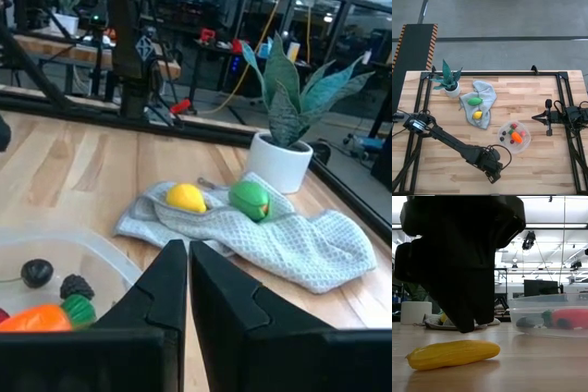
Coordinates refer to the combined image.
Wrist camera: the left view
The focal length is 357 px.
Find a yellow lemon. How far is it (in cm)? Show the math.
Location: (185, 198)
Endpoints: (167, 194), (204, 199)
Size in pixels = sqrt((204 - 167)**2 + (199 - 194)**2) = 37 px
True size ~ 4.5 cm
Depth = focal length * true size / size in pixels = 357 * 4.5 / 37 = 43.4 cm
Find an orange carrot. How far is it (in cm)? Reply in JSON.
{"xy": [34, 319], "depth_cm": 21.0}
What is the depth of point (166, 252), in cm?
9.6
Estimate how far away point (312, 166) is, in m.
0.711
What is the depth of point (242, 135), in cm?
78.7
